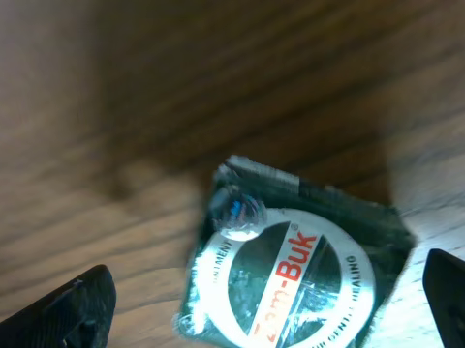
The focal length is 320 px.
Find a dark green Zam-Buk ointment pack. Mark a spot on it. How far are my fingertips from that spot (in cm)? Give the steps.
Where the fingertips would meet: pixel (260, 287), depth: about 9.5 cm
Dark green Zam-Buk ointment pack: pixel (303, 250), depth: about 9.4 cm
Ahead = object depth - fingertip depth = 9.4 - 9.5 = -0.1 cm
Right of the fingertips: about 1.3 cm
Down from the fingertips: about -1.2 cm
Distance = sqrt(ahead^2 + right^2 + down^2) = sqrt((-0.1)^2 + 1.3^2 + (-1.2)^2) = 1.8 cm
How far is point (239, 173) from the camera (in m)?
0.099
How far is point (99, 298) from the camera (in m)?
0.086
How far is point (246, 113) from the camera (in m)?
0.111
